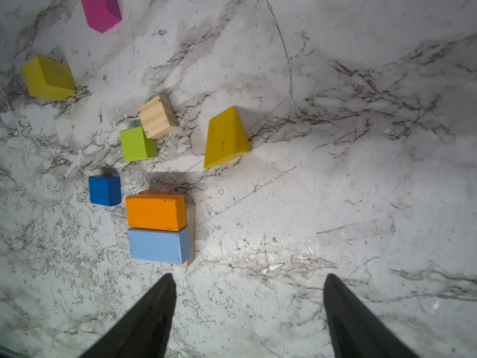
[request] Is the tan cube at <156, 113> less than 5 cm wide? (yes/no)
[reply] Yes
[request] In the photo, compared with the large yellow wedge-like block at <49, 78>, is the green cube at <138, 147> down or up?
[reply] Down
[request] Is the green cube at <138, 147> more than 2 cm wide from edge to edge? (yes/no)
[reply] Yes
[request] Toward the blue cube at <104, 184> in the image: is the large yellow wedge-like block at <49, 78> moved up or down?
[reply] Down
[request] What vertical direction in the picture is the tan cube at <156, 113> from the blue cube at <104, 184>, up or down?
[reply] Up
